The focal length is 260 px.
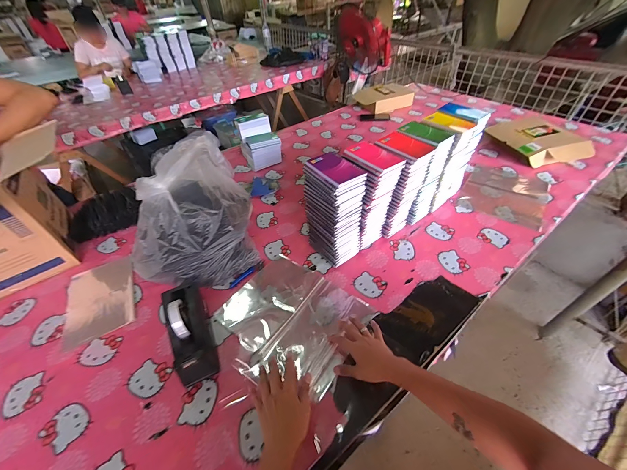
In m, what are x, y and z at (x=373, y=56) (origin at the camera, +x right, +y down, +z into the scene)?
(0.457, -1.357, 2.005)

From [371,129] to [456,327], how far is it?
1.137m

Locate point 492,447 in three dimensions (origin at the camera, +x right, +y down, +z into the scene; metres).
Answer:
(0.250, 0.297, 0.370)

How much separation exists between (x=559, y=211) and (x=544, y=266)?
1358mm

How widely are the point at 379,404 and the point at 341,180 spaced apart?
47.6cm

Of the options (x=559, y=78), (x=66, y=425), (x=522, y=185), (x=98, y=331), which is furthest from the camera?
(x=559, y=78)

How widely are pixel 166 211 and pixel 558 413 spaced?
6.552ft

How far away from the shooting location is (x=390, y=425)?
1.241 meters

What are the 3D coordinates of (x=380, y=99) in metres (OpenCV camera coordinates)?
(0.411, -0.824, 1.612)

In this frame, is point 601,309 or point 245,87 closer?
point 601,309

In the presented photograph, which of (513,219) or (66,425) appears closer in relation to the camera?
(66,425)

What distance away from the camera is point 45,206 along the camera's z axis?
2.731 ft

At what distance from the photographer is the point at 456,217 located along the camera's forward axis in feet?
2.994

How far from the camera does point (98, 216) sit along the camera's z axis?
36.45 inches

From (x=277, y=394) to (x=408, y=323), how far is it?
13.59 inches

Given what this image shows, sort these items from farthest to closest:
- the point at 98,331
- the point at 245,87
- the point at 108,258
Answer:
the point at 245,87 → the point at 108,258 → the point at 98,331

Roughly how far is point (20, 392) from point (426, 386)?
2.798 feet

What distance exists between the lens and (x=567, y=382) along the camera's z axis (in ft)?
4.726

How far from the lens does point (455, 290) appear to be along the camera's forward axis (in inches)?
28.01

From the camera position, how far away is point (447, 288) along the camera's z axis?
2.358 feet

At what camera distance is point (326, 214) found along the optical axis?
67.1cm

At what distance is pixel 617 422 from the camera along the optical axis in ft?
3.795
